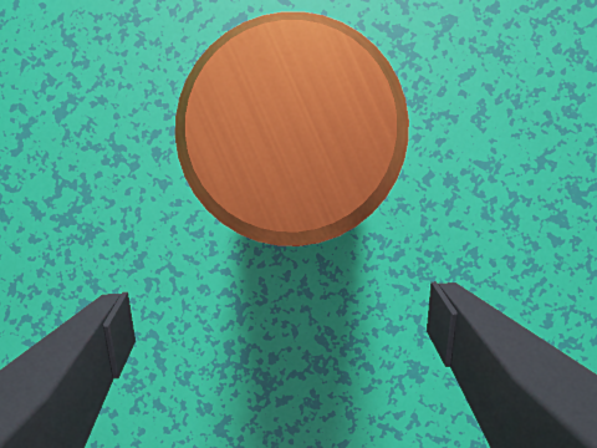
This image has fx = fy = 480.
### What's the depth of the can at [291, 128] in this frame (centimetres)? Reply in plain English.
Roughly 13.2 cm.

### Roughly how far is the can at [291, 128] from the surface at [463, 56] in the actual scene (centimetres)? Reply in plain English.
The distance is about 16.0 cm.

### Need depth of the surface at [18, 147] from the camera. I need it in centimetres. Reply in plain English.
It's 25.7 cm away.

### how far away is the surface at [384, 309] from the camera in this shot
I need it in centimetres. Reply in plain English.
The camera is 25.3 cm from the surface at [384, 309].

